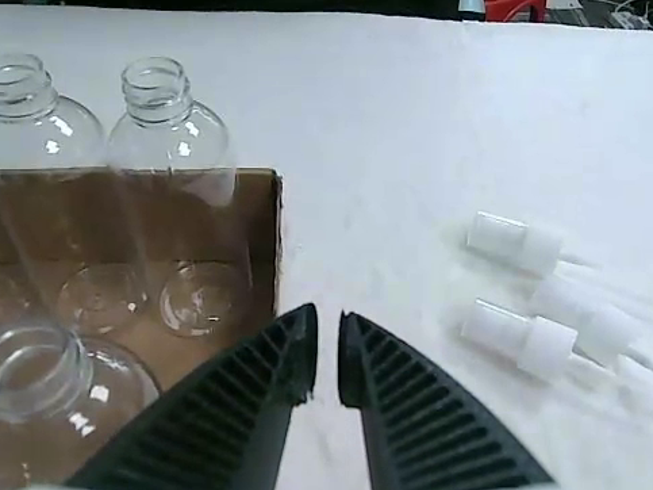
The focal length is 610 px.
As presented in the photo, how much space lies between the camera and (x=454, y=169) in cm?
34.6

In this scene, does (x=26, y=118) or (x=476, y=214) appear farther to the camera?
(x=476, y=214)

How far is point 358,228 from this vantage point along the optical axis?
313mm

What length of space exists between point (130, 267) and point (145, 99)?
9.9 cm

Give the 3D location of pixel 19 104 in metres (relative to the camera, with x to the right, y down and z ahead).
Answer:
(-0.095, -0.044, 0.196)

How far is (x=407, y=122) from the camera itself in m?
0.377

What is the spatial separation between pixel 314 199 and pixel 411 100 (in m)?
0.113

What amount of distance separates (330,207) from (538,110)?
16.3cm

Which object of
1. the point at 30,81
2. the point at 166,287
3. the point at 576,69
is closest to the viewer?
the point at 30,81

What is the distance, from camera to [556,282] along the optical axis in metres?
0.277

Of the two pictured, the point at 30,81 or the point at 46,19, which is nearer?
the point at 30,81

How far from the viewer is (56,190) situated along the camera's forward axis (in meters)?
0.221

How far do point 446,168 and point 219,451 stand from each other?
27.8cm

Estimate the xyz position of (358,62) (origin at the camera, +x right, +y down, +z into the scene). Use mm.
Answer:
(23, -127, 423)

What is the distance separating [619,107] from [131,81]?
0.323 m

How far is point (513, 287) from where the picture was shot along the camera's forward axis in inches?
11.19

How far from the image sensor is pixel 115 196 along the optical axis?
0.228 metres

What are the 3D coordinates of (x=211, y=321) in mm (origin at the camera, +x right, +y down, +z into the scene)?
(-50, 33, 267)

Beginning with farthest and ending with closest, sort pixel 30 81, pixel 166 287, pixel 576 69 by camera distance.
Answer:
pixel 576 69, pixel 166 287, pixel 30 81

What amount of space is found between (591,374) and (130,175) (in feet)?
0.650

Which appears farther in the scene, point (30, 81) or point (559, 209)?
point (559, 209)

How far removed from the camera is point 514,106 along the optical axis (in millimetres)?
389

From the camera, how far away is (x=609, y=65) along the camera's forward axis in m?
0.426
